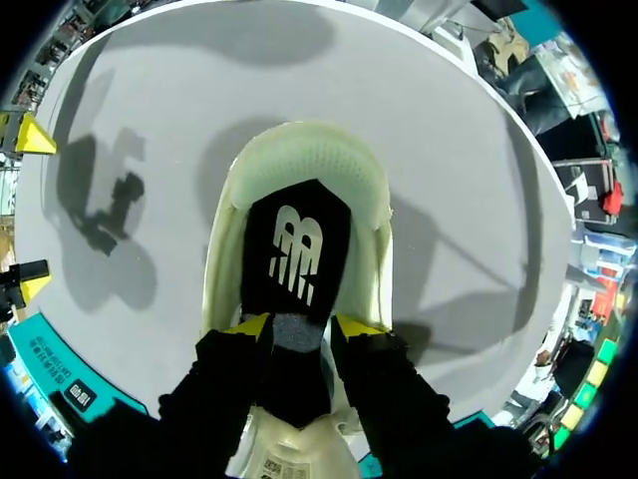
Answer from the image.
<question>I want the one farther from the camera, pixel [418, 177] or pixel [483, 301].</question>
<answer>Pixel [483, 301]</answer>
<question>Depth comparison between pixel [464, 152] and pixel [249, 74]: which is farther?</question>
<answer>Pixel [464, 152]</answer>
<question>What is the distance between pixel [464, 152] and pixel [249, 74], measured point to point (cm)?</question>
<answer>Approximately 24.0 cm</answer>
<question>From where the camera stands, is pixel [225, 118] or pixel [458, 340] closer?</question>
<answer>Pixel [225, 118]</answer>
